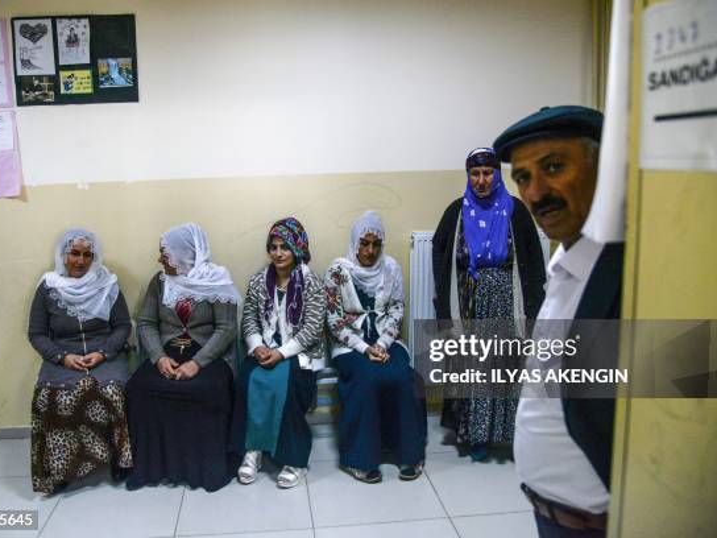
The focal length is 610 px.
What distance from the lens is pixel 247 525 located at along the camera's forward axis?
2506 millimetres

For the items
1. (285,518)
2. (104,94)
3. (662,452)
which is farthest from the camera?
(104,94)

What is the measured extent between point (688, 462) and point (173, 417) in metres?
2.46

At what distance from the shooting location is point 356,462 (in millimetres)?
2847

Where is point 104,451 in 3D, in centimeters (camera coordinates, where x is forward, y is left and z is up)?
(279, 117, -84)

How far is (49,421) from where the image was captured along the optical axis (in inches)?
109

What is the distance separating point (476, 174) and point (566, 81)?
0.86 meters

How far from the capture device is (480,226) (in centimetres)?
306

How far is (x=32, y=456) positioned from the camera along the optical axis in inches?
107

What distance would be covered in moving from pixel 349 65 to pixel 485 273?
130cm

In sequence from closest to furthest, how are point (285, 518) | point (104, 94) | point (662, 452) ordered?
point (662, 452), point (285, 518), point (104, 94)

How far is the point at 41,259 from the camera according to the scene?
3189 millimetres

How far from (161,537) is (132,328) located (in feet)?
3.88

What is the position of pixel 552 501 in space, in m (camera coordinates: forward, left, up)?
(1.10, -0.34, -0.41)

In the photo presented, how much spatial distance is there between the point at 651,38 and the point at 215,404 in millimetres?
2494

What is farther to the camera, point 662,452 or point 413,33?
point 413,33

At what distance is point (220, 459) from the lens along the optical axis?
282 cm

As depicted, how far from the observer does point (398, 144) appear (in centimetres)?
332

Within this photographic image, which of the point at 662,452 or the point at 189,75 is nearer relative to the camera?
the point at 662,452

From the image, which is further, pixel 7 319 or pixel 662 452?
pixel 7 319

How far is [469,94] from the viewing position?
334 cm

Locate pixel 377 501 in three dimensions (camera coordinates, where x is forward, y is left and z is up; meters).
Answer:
(2.69, -0.08, -1.02)

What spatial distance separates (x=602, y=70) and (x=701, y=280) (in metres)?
2.96
